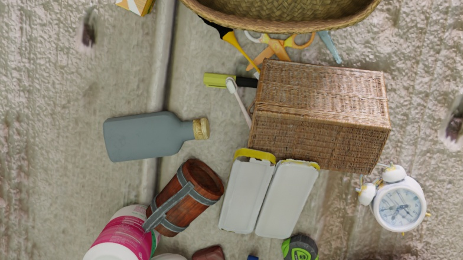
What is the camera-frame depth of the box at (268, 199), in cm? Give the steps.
Edge pixels: (227, 183), (307, 199)
Actual span parallel to the image plane ≈ 12.6 cm
Span in the image = √((307 - 227)² + (199 - 183)²) = 82 px
Focal length ≈ 540 px
Depth = focal length · actual span / span in the image = 540 · 12.6 / 82 = 83.0 cm
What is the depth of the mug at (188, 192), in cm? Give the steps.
Edge pixels: (202, 161), (146, 231)
Actual span parallel to the image plane ≈ 14.2 cm
Span in the image = √((202 - 146)² + (231 - 161)²) = 90 px
Depth = focal length · actual span / span in the image = 540 · 14.2 / 90 = 85.2 cm
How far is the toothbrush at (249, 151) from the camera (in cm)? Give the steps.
Edge pixels: (226, 77), (273, 166)
Actual span parallel to the image plane ≈ 15.8 cm
Span in the image = √((273 - 226)² + (166 - 77)²) = 101 px
Depth = focal length · actual span / span in the image = 540 · 15.8 / 101 = 84.5 cm
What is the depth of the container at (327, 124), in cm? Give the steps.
Edge pixels: (252, 111), (390, 128)
Actual span parallel to the image plane ≈ 20.1 cm
Span in the image = √((390 - 252)² + (128 - 111)²) = 139 px
Depth = focal length · actual span / span in the image = 540 · 20.1 / 139 = 78.1 cm
